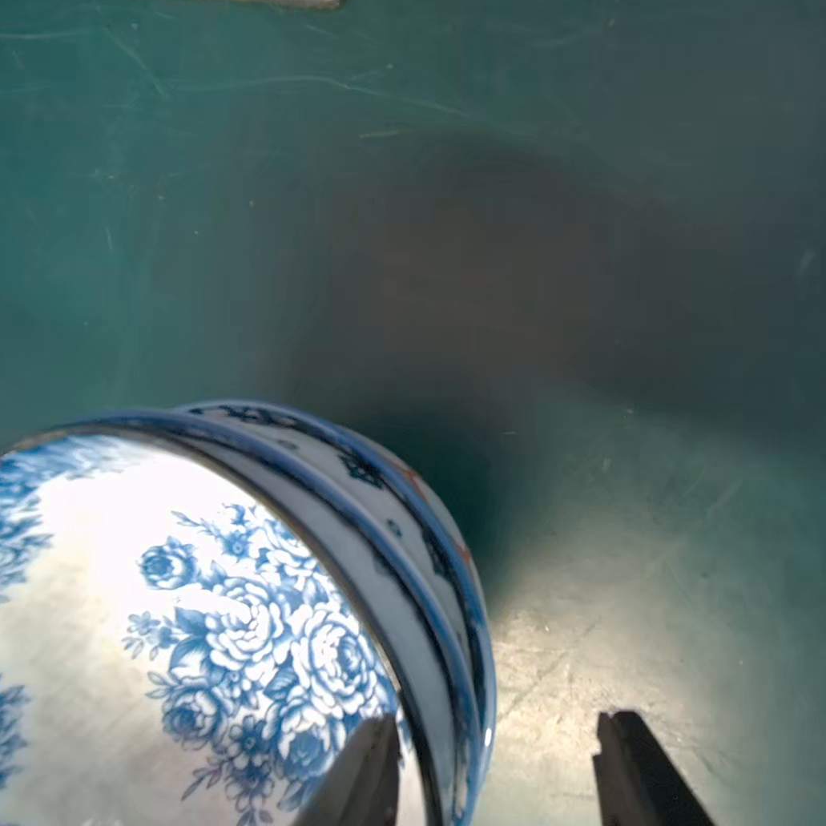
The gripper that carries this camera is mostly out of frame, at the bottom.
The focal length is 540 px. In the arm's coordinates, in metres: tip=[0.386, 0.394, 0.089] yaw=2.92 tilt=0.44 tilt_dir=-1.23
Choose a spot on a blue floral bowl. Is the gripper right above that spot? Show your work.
Blue floral bowl: at (158, 618)
Where the gripper would land: (559, 608)
Error right in the image ~ -0.094 m
Error up in the image ~ 0.008 m
Image right, in the arm's axes = (cos(yaw), sin(yaw)) = (cos(2.92), sin(2.92)) = (-0.976, 0.220)
Image up, in the arm's axes = (-sin(yaw), cos(yaw)) = (-0.220, -0.976)
Move = error right * image right + error up * image up = -0.094 * (-0.976, 0.220) + 0.008 * (-0.220, -0.976) = (0.090, -0.028) m
Target = tip + move = (0.386, 0.394) + (0.090, -0.028) = (0.476, 0.366) m
Distance to move = sqrt(0.090**2 + (-0.028)**2) = 0.094 m
Lined up (within 0.02 m)? 0.094 >= 0.02, so no
